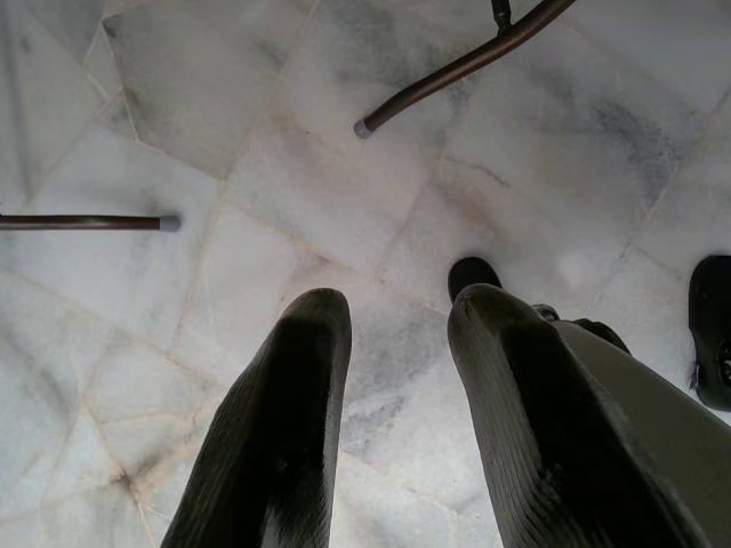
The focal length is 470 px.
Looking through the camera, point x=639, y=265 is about 613 mm away.
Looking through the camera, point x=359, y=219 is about 671 mm away.
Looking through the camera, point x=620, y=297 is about 617 mm away.
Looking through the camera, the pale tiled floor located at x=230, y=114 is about 701 mm away.
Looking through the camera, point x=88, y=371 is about 769 mm away.
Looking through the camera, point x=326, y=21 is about 669 mm away.
